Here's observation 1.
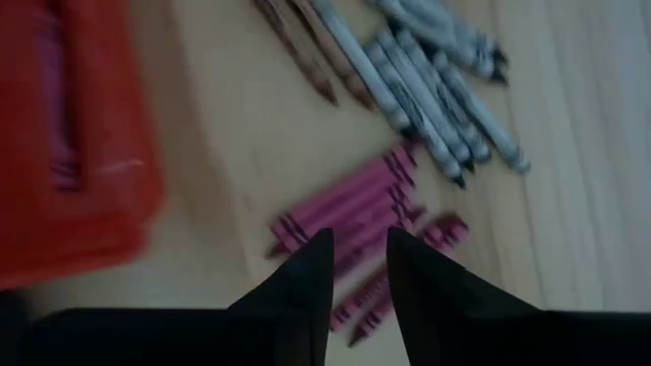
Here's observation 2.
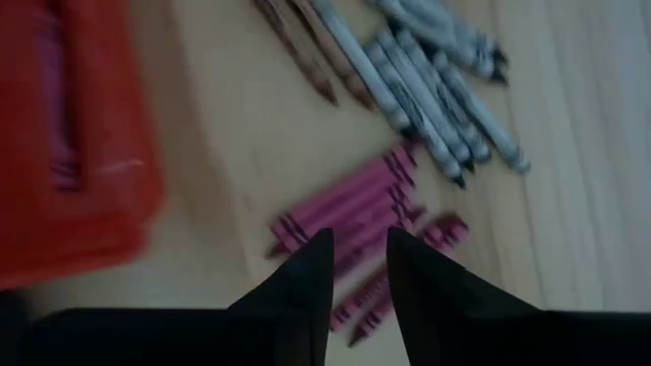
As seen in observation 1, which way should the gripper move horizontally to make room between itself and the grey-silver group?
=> left
